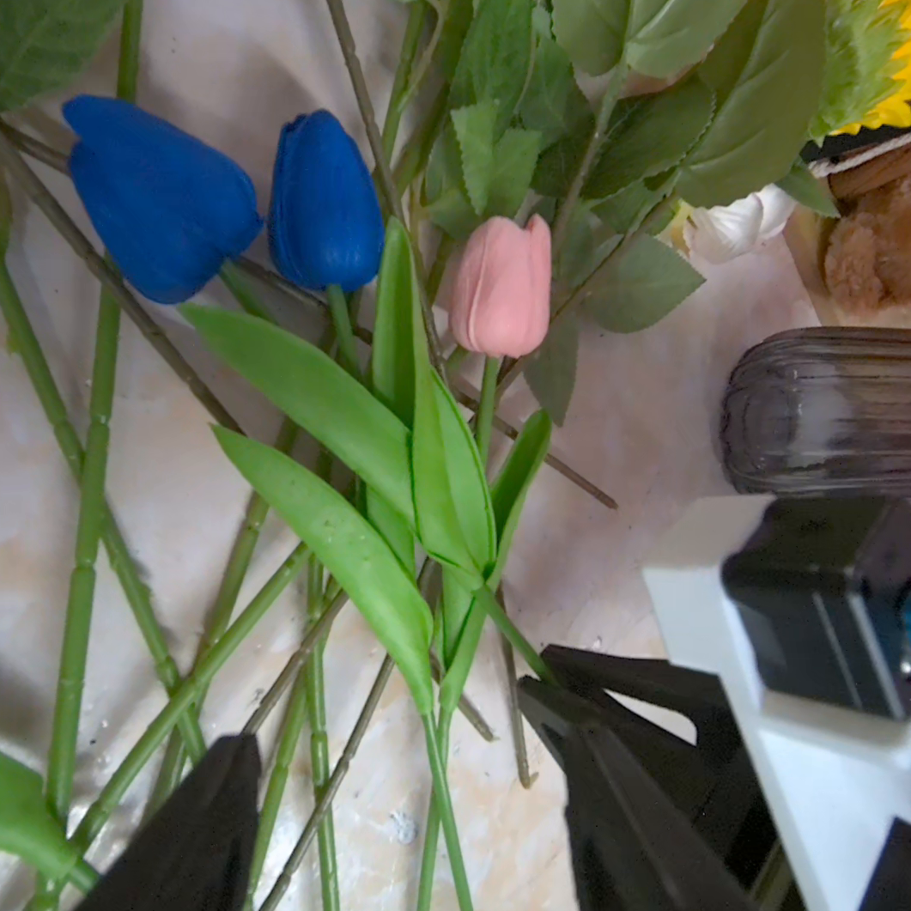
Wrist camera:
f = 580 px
If the image were spun a whole turn in its own plane, would the pink tulip at pixel column 501, row 288 lie to the left or right of the blue tulip at pixel column 169, row 198?
right
If the centre marker had to be moved to sit on the blue tulip at pixel column 169, row 198, should the marker go left or right?
left
